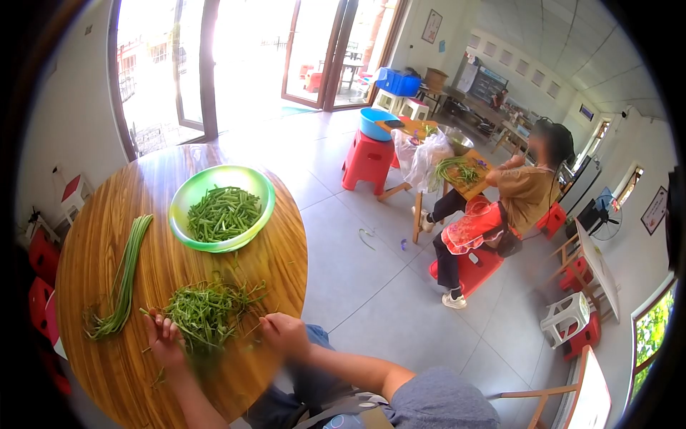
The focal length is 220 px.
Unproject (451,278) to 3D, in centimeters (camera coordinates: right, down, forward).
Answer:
(62.3, 34.9, 119.4)

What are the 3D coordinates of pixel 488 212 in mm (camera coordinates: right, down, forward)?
(745, -47, 1005)

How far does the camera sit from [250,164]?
209.5cm

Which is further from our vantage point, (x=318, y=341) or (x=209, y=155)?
(x=209, y=155)

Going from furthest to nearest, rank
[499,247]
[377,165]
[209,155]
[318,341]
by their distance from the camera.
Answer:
[377,165]
[499,247]
[209,155]
[318,341]

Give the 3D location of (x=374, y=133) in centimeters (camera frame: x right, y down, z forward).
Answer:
(18.7, -64.7, 151.5)

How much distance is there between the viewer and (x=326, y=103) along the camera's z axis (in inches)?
106.01

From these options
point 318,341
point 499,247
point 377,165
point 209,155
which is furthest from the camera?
point 377,165

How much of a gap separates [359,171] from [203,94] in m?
1.669

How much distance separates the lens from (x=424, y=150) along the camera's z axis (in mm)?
1138

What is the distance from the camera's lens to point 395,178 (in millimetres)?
2016

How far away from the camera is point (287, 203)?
64.1cm

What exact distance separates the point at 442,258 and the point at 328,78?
8.321 feet

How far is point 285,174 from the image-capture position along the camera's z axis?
6.563 feet

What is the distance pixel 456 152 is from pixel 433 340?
118.7cm

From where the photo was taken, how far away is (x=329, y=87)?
8.284ft

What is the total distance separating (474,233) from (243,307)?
1.105 metres

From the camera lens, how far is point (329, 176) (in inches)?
79.50

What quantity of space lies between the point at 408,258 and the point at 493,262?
60.3cm

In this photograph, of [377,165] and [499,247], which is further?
[377,165]

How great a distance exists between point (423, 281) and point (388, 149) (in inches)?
40.45

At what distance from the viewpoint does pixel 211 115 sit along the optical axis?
60.39 inches

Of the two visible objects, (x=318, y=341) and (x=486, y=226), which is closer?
(x=318, y=341)
